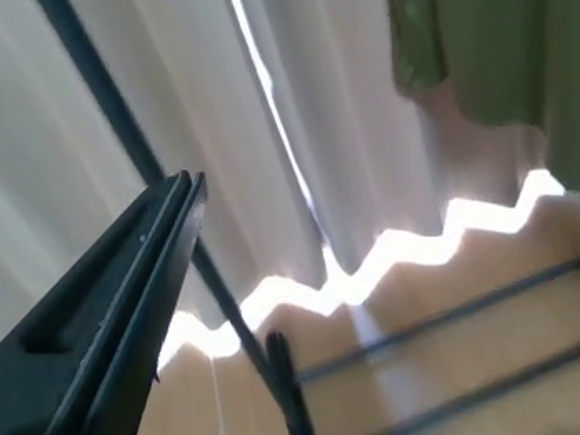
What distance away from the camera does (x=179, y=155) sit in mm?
767

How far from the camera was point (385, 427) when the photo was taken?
80.0cm

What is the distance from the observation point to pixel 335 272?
0.954m

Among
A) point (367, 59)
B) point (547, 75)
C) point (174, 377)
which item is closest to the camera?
point (547, 75)

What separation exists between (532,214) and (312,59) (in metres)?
0.536

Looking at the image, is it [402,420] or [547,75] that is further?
[402,420]

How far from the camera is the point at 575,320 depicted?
2.691 feet

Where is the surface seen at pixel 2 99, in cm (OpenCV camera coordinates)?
(-32.0, -13.4, 65.0)

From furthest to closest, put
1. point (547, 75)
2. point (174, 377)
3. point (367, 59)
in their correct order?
1. point (174, 377)
2. point (367, 59)
3. point (547, 75)

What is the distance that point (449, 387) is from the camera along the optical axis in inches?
31.93

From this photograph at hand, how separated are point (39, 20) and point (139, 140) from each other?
8.81 inches

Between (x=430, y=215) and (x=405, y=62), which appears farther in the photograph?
(x=430, y=215)

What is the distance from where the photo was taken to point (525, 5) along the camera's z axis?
49.0cm

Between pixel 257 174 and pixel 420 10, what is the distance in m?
0.333

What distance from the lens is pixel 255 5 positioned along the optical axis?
0.658 meters

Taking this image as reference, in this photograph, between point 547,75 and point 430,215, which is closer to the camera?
point 547,75

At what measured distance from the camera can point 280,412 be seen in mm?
858

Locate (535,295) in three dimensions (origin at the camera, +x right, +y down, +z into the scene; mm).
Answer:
(411, 131, 862)

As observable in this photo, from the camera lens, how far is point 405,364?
33.62 inches

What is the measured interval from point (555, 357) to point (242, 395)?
50.0 centimetres

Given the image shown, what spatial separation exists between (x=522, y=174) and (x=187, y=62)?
0.586 m

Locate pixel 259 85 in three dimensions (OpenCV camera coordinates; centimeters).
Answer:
(-3.8, -17.4, 72.2)

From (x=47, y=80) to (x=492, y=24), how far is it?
494 millimetres
